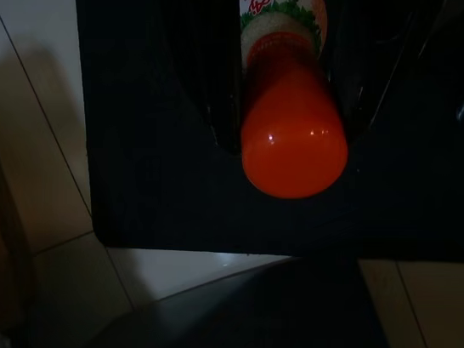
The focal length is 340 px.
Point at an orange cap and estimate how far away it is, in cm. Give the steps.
Position in the image: (292, 135)
Endpoints: (244, 121), (340, 121)
Size in pixels = 340 - 244 = 96 px
Physical size ≈ 2.2 cm
Depth = focal length * physical size / size in pixels = 340 * 2.2 / 96 = 7.8 cm
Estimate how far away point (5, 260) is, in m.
0.64
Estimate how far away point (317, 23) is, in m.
0.10
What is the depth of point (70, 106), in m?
0.70
